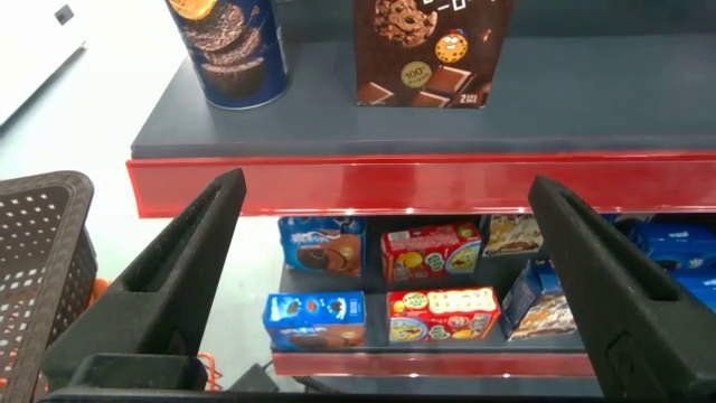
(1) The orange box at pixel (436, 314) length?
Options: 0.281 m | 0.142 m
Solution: 0.142 m
